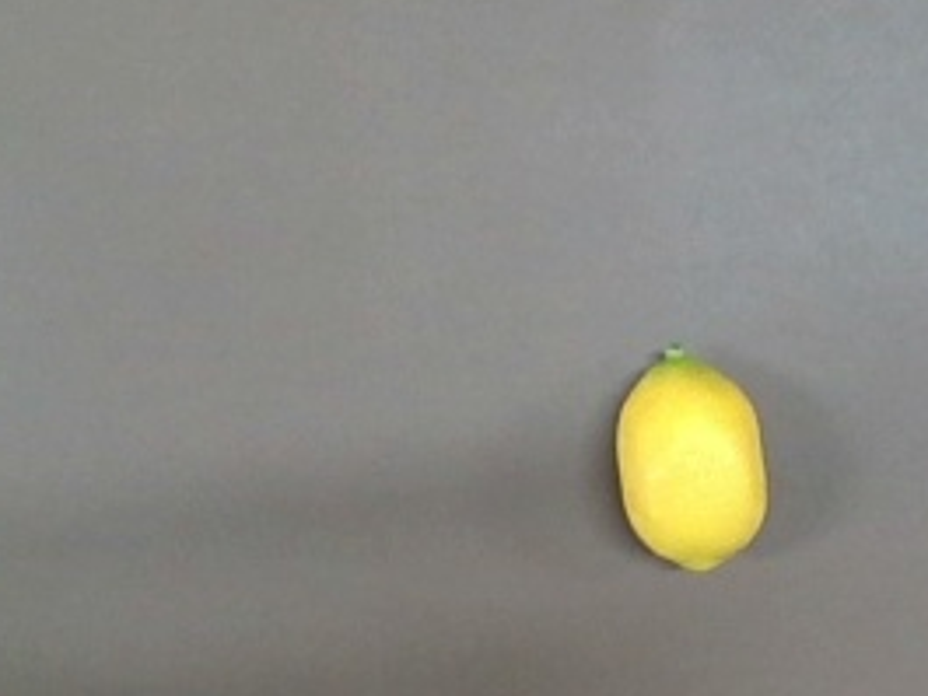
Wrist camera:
Would rotating the camera to the right push the lemon further from the centre of view?
Answer: no
Does the left side of the frame lie nearer to the lemon than the right side does?
Answer: no
